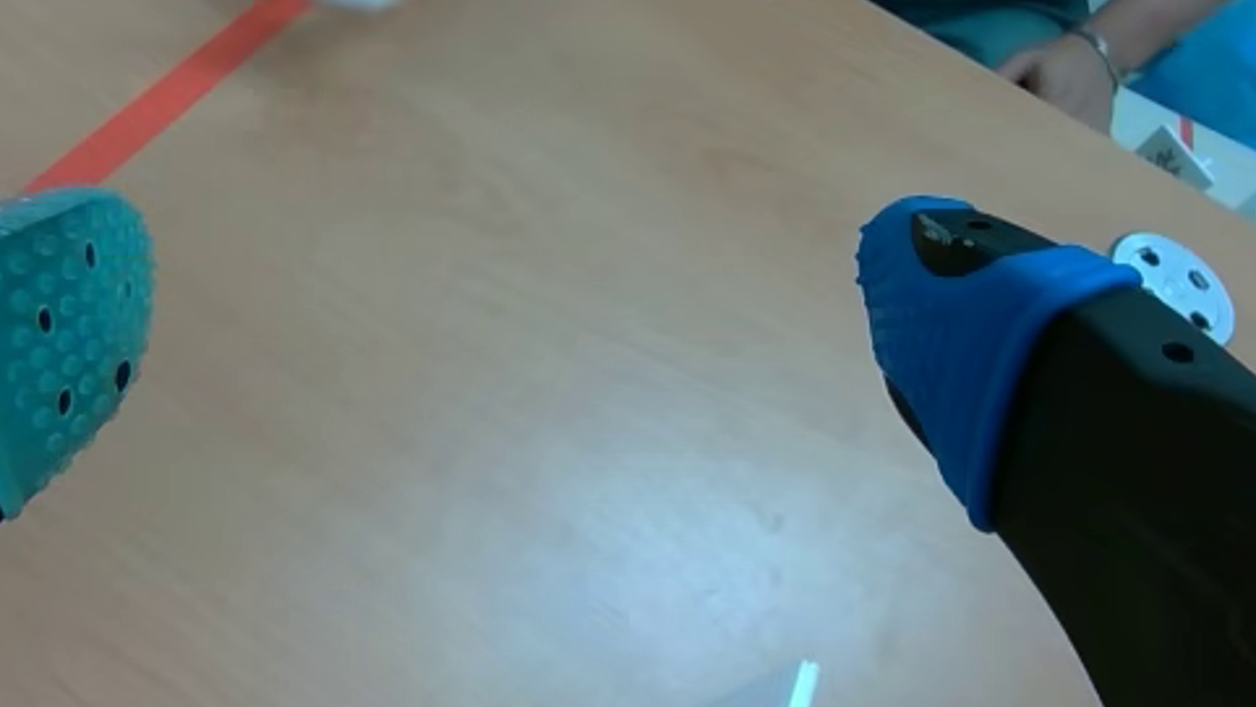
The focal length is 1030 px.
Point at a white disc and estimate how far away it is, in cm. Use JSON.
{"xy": [1181, 280], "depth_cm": 58.7}
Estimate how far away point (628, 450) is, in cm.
41.6
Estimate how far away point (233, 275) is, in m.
0.411
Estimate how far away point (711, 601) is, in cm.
38.8
